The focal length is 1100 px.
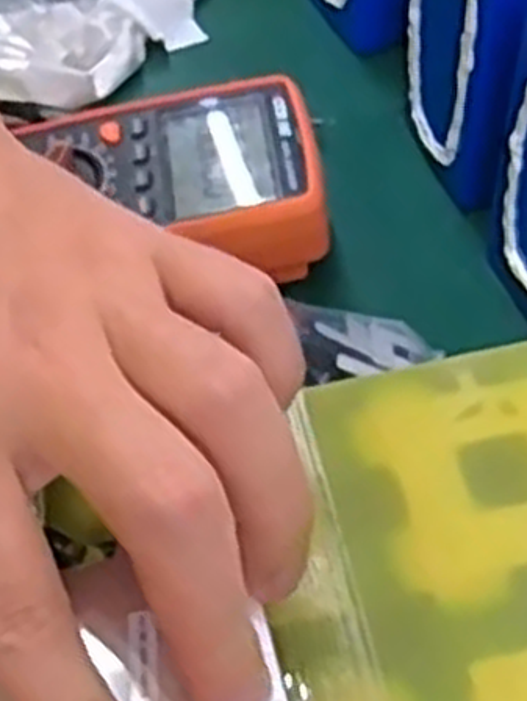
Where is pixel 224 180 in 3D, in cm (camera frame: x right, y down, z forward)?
(-1.6, -7.2, 47.2)

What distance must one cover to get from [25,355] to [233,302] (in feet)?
0.146

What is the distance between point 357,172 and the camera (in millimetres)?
540

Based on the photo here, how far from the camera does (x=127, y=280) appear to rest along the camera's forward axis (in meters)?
0.229

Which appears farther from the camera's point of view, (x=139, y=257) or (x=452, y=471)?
(x=452, y=471)

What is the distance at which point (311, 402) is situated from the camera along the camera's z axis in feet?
0.910

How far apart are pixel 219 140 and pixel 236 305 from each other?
0.869ft

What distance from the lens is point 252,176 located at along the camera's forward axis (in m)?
0.471

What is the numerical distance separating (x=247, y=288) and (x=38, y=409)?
5.2cm

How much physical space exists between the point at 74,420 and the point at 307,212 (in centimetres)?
26.7

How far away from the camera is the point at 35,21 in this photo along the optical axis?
570 millimetres

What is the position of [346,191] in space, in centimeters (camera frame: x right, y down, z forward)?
(4.0, -7.7, 53.5)

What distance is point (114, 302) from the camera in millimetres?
224

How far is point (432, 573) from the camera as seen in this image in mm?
249

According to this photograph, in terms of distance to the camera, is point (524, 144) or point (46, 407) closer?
point (46, 407)

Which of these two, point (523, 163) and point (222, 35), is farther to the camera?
point (222, 35)

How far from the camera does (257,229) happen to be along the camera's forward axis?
0.457 m

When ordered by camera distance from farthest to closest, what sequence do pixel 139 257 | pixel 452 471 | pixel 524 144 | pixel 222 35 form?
1. pixel 222 35
2. pixel 524 144
3. pixel 452 471
4. pixel 139 257

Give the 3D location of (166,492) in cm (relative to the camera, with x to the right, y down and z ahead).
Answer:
(-1.7, 2.5, 19.3)

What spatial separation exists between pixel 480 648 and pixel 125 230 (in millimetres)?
119

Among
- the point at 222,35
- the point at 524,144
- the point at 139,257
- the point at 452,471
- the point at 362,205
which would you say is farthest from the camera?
the point at 222,35

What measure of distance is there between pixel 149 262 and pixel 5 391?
0.147 ft

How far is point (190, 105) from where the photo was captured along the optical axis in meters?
0.503
